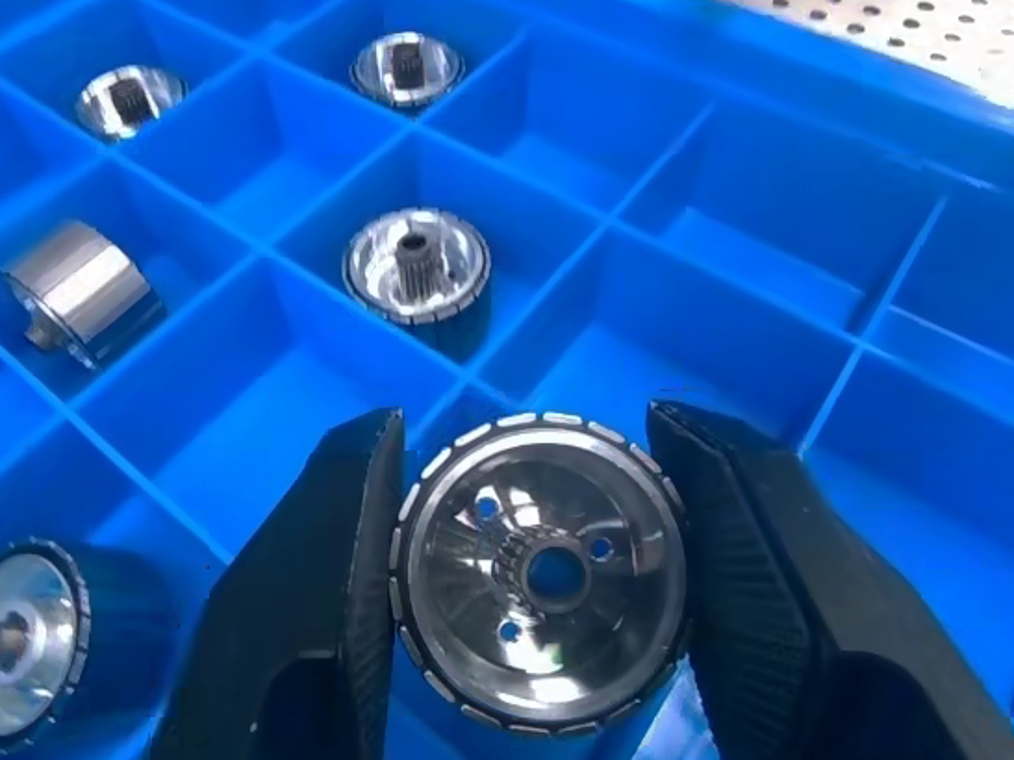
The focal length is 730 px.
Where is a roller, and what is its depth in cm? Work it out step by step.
Location: (536, 566)
Endpoints: (539, 414), (539, 734)
Span in the image = 734 - 414 = 320 px
Actual span ~ 3.5 cm
Distance = focal length * actual span / span in the image = 730 * 3.5 / 320 = 8.0 cm
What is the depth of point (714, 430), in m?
0.08
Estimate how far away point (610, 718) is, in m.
0.08
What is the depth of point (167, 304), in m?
0.19
